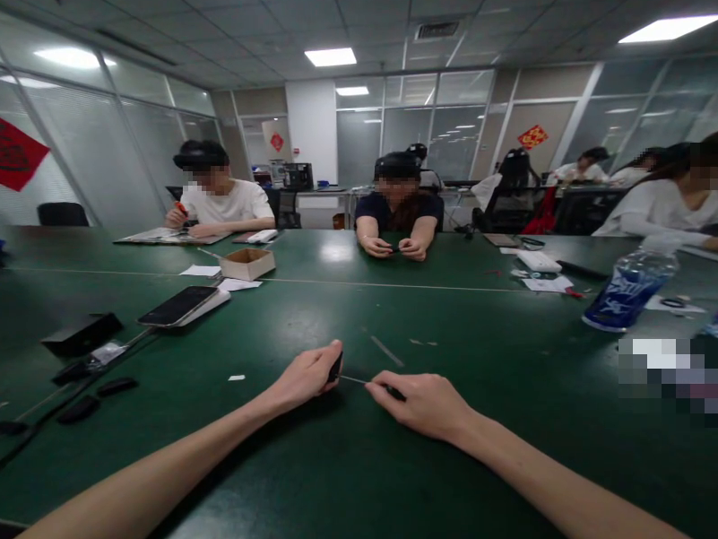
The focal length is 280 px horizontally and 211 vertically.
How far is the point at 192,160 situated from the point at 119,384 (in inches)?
49.32

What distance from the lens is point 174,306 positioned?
523mm

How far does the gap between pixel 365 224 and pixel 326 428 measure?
0.931 m

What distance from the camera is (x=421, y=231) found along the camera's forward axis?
1.053 meters

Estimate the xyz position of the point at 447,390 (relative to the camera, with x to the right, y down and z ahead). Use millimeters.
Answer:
(100, 184, 315)

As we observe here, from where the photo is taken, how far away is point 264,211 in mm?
1349

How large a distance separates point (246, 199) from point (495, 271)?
46.77 inches

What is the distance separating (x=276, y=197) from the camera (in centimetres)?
146.7

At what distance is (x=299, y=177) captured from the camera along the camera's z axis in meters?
3.148

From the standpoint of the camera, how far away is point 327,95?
4376mm

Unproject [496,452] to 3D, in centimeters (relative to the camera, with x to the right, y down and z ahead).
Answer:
(13.1, 23.3, 26.3)

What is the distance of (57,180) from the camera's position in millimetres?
2796

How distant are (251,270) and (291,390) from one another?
19.90 inches

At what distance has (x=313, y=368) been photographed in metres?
0.329

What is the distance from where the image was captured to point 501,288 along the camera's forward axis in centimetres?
72.4

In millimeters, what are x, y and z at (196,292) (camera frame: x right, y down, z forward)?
(-352, 66, 572)

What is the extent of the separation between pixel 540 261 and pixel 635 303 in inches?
13.44

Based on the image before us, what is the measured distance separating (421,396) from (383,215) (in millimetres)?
1122
